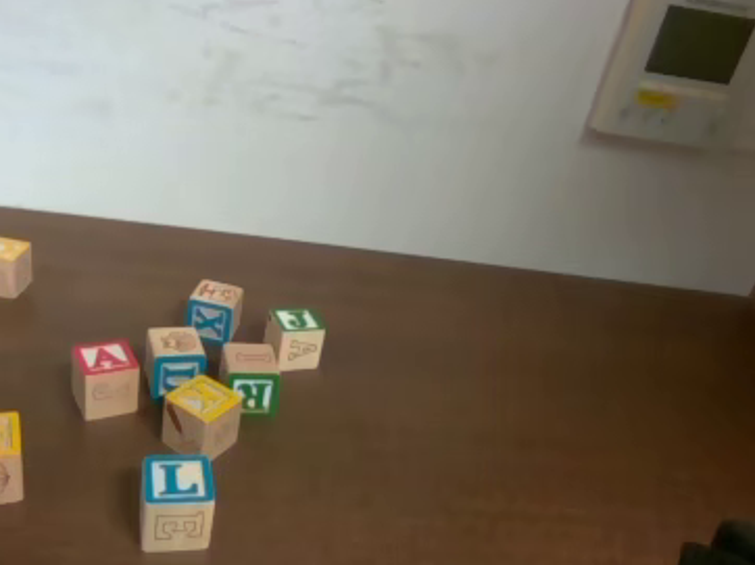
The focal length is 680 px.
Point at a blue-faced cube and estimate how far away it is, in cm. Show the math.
Position in the image: (215, 299)
Edge pixels: (189, 307), (238, 317)
Size in the image = √((238 - 189)² + (317 - 307)²) = 50 px
Physical size ≈ 3.3 cm
Distance = focal length × physical size / size in the image = 680 × 3.3 / 50 = 44.9 cm
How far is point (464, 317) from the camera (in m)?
0.56
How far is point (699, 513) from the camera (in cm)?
38.5
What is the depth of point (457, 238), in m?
0.66
